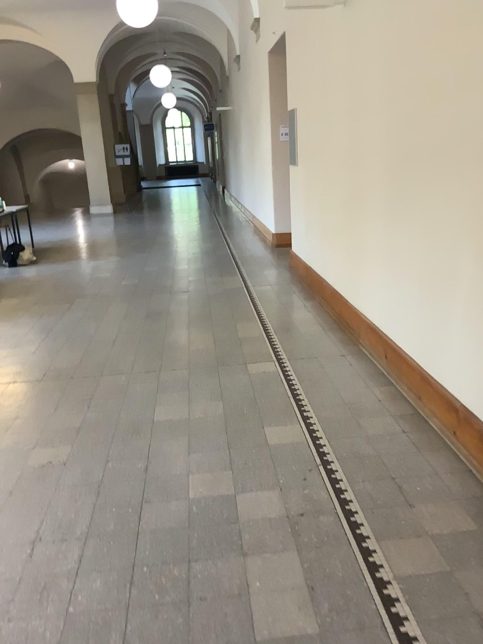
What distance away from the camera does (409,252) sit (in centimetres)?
333

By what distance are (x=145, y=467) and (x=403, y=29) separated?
8.56ft

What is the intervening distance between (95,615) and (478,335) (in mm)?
1887

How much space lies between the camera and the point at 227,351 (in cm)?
429

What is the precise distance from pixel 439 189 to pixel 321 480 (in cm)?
150

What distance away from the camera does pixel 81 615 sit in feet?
6.23

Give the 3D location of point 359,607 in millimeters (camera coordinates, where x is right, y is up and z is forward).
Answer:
(376, -909, 1866)

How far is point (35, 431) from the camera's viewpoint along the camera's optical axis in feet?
10.5

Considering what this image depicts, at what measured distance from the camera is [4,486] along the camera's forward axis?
8.75ft

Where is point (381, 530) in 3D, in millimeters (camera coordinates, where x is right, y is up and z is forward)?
(534, -795, 2233)

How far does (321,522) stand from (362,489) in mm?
298

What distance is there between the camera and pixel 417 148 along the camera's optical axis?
3078 mm

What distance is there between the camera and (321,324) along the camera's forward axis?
15.9 ft

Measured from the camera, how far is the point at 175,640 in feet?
5.84

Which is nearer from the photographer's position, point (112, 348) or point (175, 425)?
point (175, 425)

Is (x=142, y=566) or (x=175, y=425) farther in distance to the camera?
(x=175, y=425)

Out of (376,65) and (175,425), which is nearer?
(175,425)

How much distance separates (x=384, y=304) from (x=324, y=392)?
0.78 m

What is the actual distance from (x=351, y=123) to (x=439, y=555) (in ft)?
10.4

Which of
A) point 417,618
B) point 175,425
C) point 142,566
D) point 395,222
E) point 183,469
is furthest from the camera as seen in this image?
point 395,222

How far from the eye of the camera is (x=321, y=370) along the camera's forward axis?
3868mm

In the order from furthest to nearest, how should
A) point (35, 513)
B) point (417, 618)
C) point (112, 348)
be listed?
point (112, 348) → point (35, 513) → point (417, 618)

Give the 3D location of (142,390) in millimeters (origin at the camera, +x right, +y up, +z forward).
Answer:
(-622, -428, 3675)
